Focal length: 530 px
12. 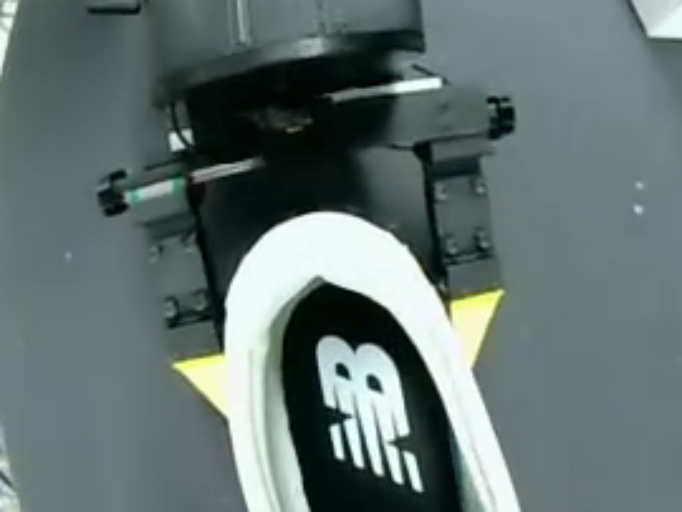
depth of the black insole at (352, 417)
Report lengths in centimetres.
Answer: 18.2
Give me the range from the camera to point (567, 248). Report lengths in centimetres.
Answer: 24.3
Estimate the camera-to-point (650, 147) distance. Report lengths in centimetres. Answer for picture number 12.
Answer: 25.9
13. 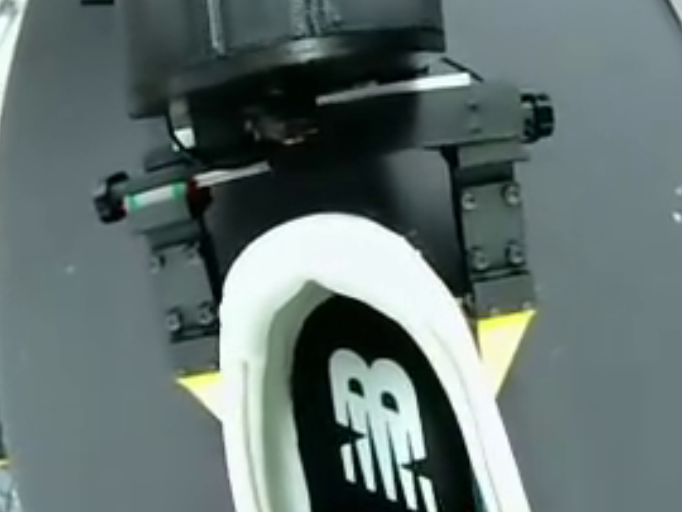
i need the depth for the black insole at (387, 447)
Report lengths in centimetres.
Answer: 16.4
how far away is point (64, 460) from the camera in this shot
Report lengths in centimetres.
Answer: 21.6
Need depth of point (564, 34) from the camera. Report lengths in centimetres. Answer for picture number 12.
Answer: 27.9
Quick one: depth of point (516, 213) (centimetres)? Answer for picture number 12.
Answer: 24.8
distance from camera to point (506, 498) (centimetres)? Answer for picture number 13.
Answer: 11.1
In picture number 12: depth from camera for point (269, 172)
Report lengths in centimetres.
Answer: 25.3
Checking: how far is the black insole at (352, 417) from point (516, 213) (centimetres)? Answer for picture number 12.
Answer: 13.0
